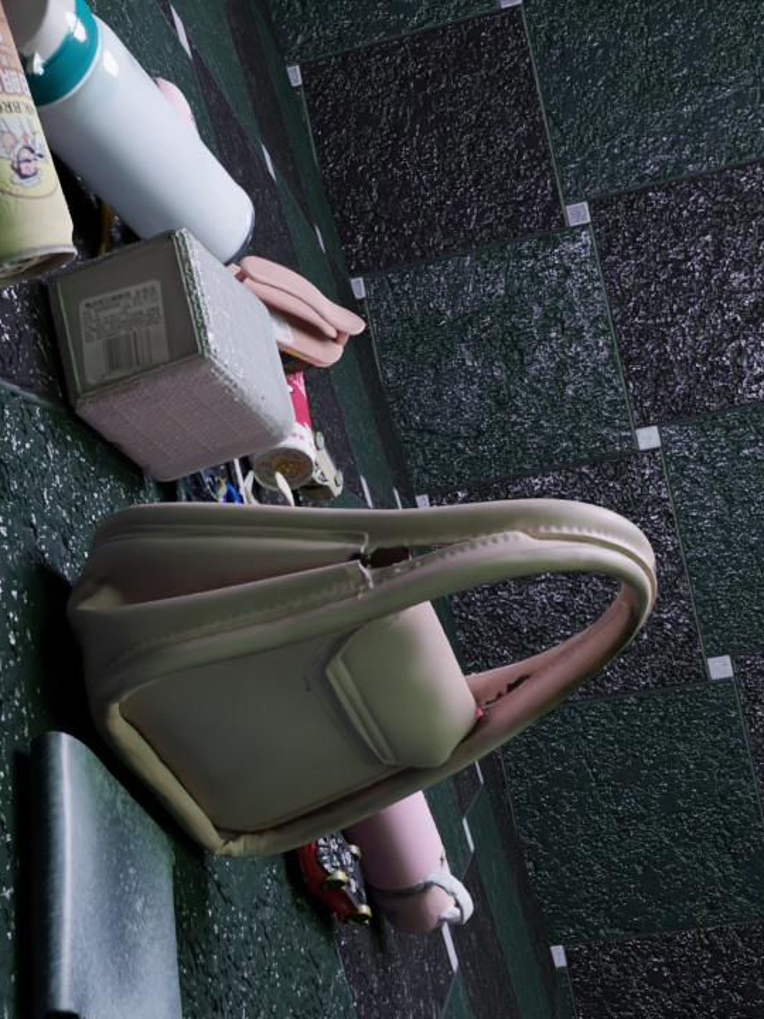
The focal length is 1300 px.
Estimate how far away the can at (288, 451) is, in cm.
106.2
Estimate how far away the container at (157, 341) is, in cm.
66.8
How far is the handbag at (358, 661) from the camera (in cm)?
55.4
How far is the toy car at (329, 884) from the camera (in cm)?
81.0
